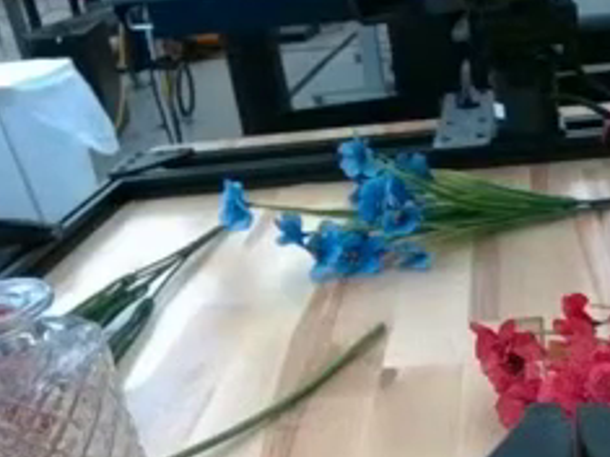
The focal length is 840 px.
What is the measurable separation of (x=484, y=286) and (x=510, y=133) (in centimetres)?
24.7

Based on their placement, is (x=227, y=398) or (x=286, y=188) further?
(x=286, y=188)

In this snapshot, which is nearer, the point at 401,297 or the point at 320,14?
the point at 401,297

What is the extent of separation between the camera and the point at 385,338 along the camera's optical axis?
1.557 feet

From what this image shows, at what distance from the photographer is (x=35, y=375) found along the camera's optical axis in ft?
0.856

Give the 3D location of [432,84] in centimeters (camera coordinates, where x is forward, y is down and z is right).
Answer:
(105.9, -18.0, 16.1)

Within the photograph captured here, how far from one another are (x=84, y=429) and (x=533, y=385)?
0.571ft

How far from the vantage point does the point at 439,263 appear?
554 mm

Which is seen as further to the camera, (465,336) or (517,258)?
(517,258)

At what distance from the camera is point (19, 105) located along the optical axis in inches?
122.44

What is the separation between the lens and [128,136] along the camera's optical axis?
3596mm

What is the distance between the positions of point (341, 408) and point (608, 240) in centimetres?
23.0

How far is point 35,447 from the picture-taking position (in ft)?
0.857

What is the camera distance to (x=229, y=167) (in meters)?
0.790

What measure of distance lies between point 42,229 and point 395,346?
333 millimetres

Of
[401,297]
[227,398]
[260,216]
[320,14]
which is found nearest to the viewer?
[227,398]

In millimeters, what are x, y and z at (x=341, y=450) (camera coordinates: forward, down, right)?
(385, 102, 17)

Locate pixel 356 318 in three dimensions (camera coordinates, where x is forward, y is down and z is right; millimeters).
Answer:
(505, 54, 32)

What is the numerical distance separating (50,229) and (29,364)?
1.447ft

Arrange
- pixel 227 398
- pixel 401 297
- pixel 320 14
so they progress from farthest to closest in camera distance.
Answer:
pixel 320 14, pixel 401 297, pixel 227 398

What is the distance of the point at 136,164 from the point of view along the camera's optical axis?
83.1cm

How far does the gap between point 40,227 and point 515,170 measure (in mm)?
372

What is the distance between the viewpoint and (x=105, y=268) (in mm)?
645
